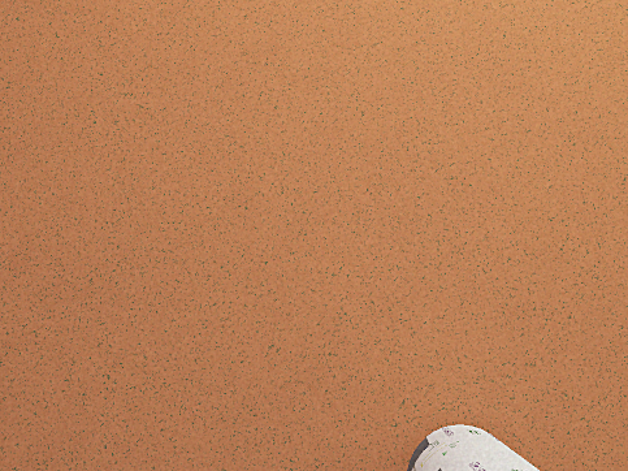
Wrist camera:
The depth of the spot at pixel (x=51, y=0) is 35 cm.
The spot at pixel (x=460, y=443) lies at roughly 21 cm from the camera.
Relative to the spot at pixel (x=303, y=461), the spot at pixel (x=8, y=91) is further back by 7 cm.
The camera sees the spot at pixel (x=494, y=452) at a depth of 18 cm.
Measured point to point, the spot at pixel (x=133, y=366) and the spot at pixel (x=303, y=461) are 10 cm apart.
